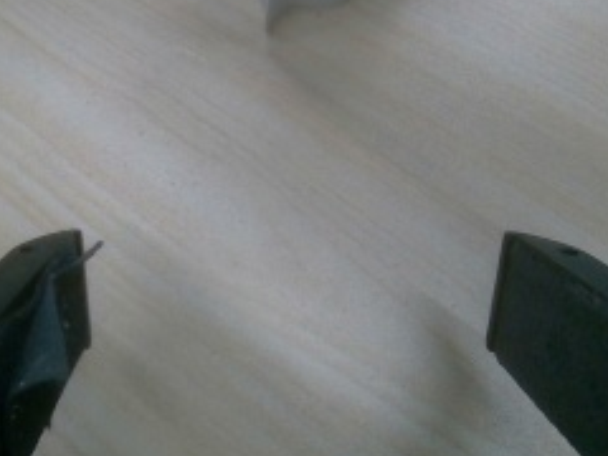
(1) What distance separates the spot at pixel <89, 203> from the camera in metres? No need to be exact. Number only.
Solution: 0.13
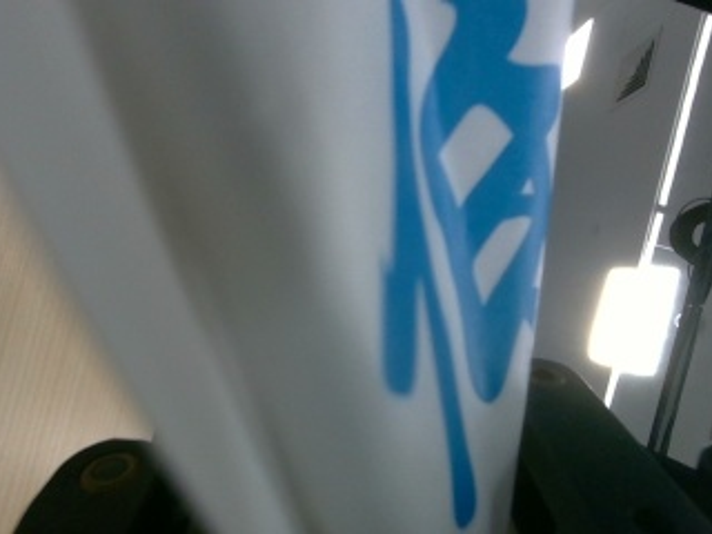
(2) What distance separates the spot at pixel <16, 308> from the camera in metres? No need to be exact. Number only.
Solution: 0.21
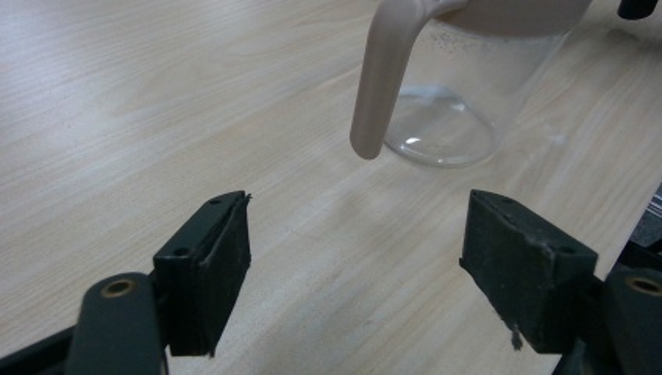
(3) What distance separates the spot at pixel <594, 299> from the camera in metres? No need to be exact. Number only.
Solution: 0.06
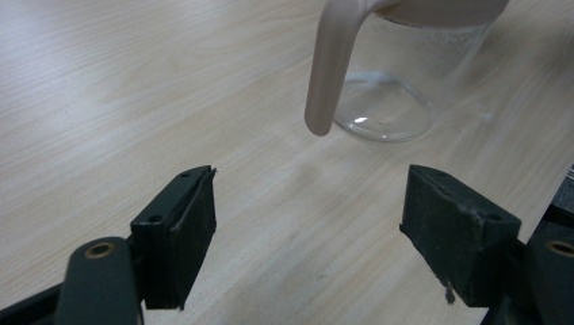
(4) What distance separates the spot at pixel <443, 56> from the camera in metres? No need to be exact. Number only.
Solution: 0.14
